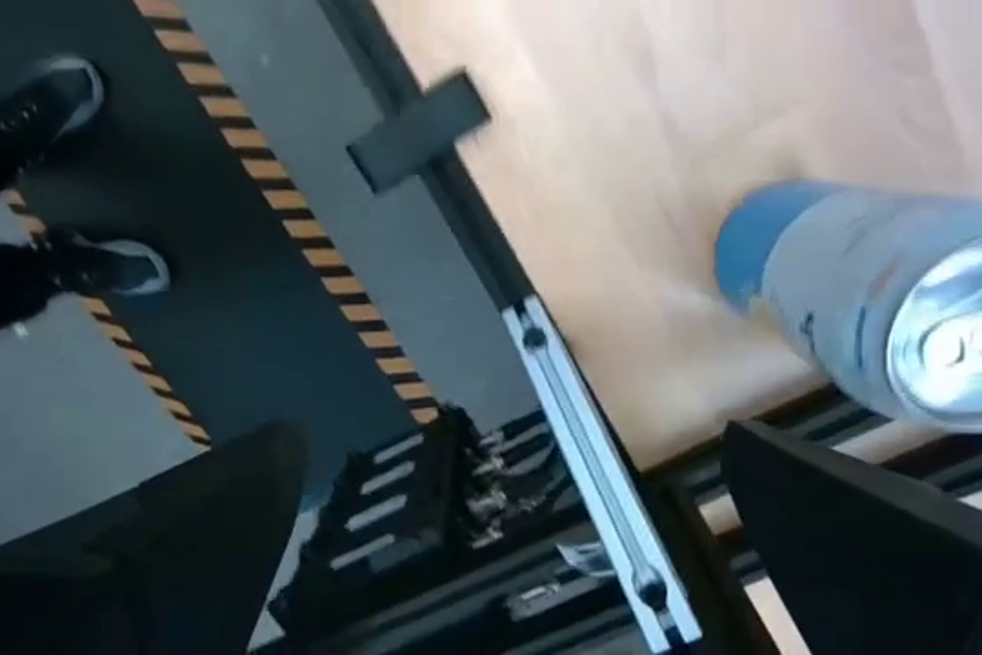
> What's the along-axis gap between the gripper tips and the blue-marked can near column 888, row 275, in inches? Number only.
2.2
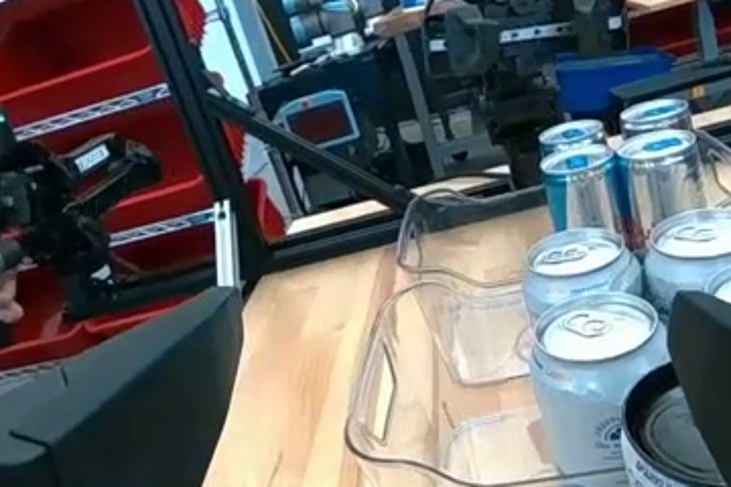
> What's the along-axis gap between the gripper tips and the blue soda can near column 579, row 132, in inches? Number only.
16.2
